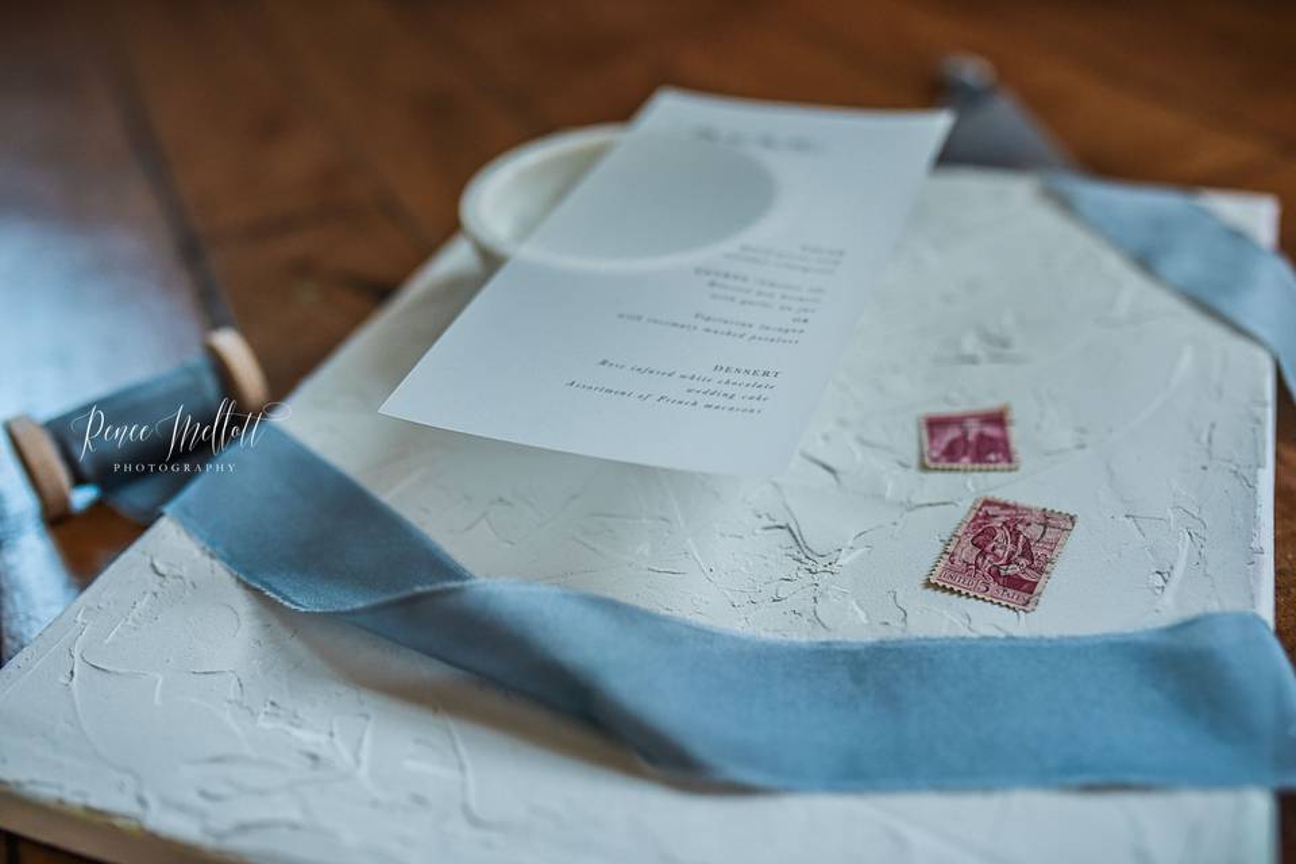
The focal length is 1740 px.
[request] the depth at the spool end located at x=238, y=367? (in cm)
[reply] around 45.5 centimetres
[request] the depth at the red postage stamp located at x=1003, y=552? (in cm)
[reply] around 38.7 centimetres
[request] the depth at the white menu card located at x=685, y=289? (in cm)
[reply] around 42.5 centimetres
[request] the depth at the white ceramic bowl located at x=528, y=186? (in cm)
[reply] around 48.2 centimetres
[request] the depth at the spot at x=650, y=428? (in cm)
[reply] around 38.9 centimetres
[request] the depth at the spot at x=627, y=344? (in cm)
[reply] around 41.0 centimetres
